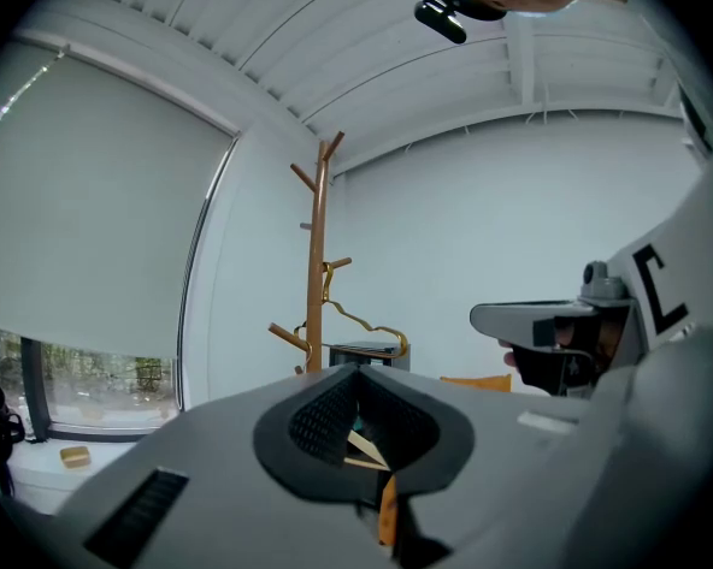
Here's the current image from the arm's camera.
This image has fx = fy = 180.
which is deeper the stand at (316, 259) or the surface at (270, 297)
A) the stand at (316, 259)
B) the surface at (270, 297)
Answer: B
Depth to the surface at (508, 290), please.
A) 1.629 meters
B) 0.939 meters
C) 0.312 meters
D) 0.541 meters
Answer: B
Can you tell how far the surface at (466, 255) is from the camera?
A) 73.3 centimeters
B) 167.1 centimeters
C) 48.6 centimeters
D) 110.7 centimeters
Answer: D
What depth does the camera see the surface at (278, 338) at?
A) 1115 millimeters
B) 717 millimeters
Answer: A
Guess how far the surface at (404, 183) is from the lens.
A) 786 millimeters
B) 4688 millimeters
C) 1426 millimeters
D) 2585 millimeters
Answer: C
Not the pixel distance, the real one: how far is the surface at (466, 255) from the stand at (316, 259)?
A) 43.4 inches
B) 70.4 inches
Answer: A
